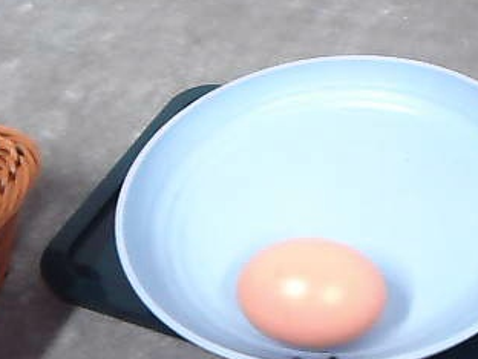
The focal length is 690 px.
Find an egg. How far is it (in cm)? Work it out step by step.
Pixel: (310, 293)
Opposite edges: (238, 293), (386, 293)
Size in the image = 386 - 238 = 148 px
Real size ≈ 5.7 cm
Distance = focal length × real size / size in the image = 690 × 5.7 / 148 = 26.6 cm
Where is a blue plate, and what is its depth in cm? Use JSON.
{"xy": [396, 158], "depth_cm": 35.2}
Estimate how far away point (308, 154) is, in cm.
36.2
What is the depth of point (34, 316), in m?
0.319
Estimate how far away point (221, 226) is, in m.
0.333
